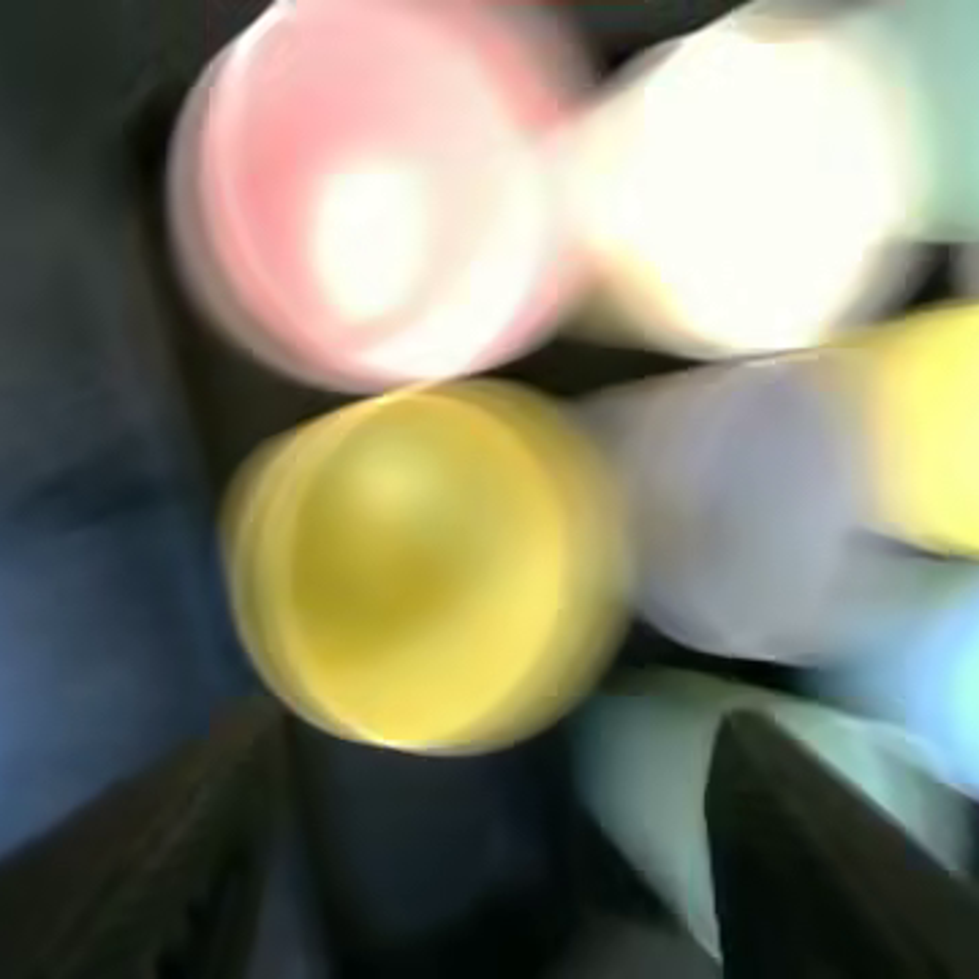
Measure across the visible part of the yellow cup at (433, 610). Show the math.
True size ≈ 8.1 cm
Opposite edges: (401, 392), (455, 752)
Size in pixels = sqrt((455 - 401)^2 + (752 - 392)^2) = 364 px
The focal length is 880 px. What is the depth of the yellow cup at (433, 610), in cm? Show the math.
Distance = focal length * true size / size in pixels = 880 * 8.1 / 364 = 19.6 cm
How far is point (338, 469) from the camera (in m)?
0.190
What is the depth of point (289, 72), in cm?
17.5
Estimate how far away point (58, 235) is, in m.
0.234
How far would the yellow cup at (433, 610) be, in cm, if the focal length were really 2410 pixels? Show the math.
Distance = focal length * true size / size in pixels = 2410 * 8.1 / 364 = 53.6 cm
